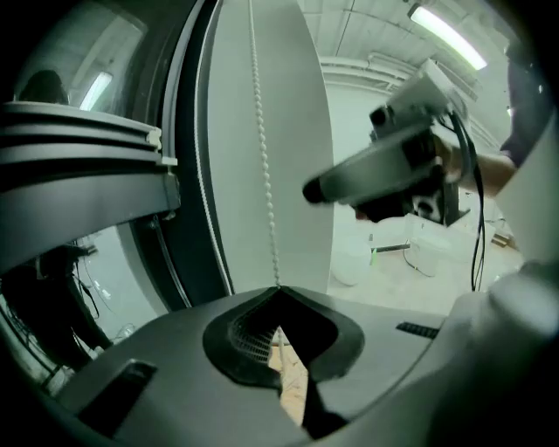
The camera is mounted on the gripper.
### Relative to the camera, is the surface at (x=394, y=294) nearer than the surface at (x=388, y=228)? Answer yes or no.
Yes.

### Compute the norm of the vector from the surface at (x=388, y=228) to the surface at (x=385, y=281). A rough figure will do.
91 cm.

### What's the camera depth reading for the surface at (x=201, y=264)? A rough figure will do.
26 cm.

### What's the depth of the surface at (x=385, y=281) in this frame? A rough figure will do.
140 cm.

### Estimate how far from the lens the surface at (x=181, y=282) is. A rough figure will do.
29 cm.

### Depth reading at the surface at (x=369, y=232)? A rough figure will do.
187 cm.

